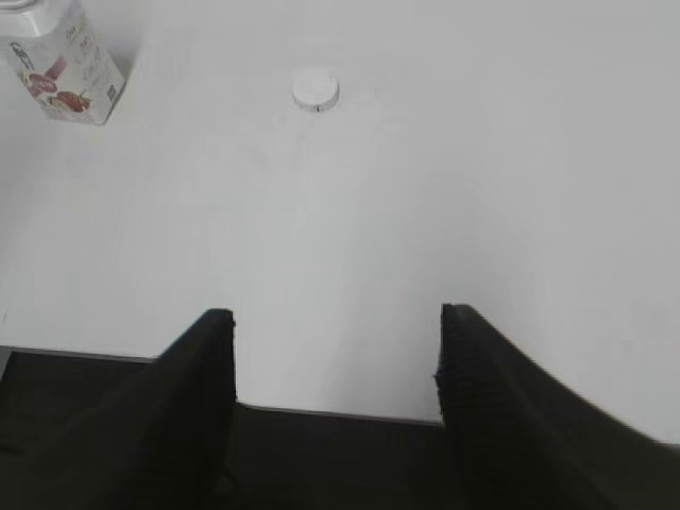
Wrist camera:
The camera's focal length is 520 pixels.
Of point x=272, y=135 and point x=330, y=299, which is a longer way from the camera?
point x=272, y=135
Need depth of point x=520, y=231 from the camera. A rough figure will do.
0.39 metres
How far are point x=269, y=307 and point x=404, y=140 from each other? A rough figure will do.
0.17 metres
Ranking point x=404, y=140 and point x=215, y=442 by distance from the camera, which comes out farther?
point x=404, y=140
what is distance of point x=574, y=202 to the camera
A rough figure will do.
0.40 metres
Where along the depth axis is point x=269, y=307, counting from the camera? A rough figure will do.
0.37 metres
